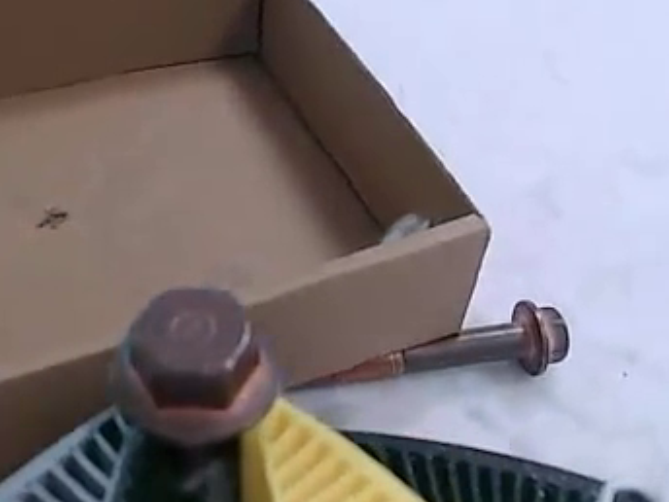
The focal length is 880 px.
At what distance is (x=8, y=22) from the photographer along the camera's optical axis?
0.872 ft

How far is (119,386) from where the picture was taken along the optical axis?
0.371ft

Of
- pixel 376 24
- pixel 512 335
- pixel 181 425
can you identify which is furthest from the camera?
pixel 376 24

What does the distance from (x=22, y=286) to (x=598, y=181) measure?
17.6 cm

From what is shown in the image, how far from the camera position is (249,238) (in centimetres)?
26.2

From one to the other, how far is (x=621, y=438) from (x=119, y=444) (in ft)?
0.527

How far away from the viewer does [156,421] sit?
10.9 cm

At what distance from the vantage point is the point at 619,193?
0.281 metres

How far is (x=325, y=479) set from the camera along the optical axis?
0.106 m

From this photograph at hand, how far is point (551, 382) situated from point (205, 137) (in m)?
0.130

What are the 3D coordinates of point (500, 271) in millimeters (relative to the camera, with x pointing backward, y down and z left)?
(-259, 6, -47)

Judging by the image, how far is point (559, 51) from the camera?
1.050 feet

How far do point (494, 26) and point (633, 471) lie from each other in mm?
167

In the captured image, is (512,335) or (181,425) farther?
(512,335)

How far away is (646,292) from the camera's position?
261 mm

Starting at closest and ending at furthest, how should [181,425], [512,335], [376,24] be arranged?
1. [181,425]
2. [512,335]
3. [376,24]

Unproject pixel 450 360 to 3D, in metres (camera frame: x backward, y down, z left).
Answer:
(-0.235, 0.029, -0.030)

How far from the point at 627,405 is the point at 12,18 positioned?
210mm

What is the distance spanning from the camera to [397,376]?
233 mm

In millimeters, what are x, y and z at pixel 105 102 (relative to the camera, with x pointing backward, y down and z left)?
(-287, -50, 76)

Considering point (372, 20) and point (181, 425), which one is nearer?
point (181, 425)

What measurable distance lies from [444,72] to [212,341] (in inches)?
8.54

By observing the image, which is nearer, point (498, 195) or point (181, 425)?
point (181, 425)
